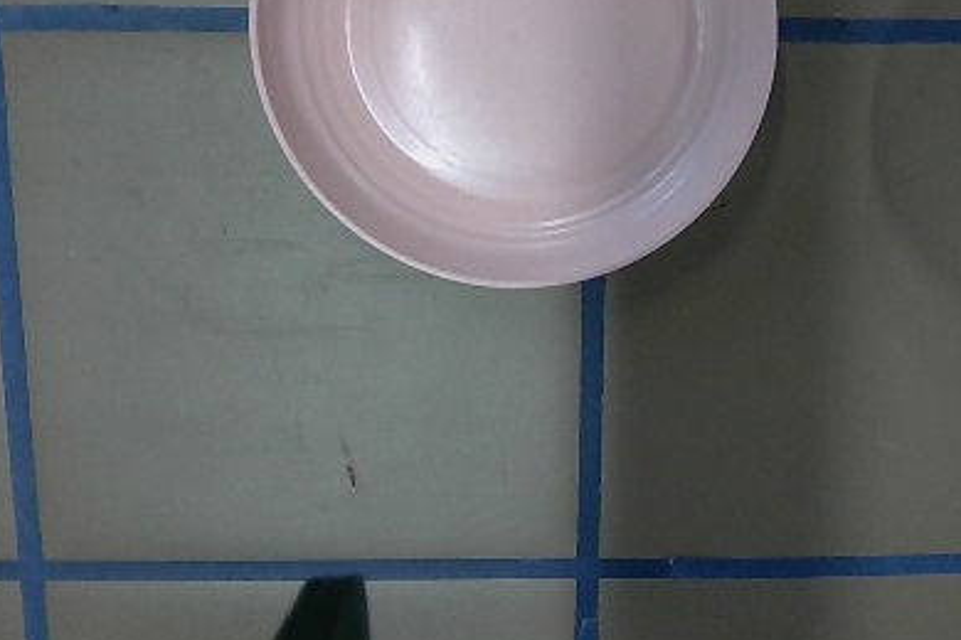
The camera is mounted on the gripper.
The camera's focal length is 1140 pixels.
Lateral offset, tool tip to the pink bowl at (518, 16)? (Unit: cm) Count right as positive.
-5.3

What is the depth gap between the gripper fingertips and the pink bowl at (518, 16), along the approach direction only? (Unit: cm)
30.8

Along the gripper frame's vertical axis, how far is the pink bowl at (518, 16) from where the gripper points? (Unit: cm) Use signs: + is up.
9.4

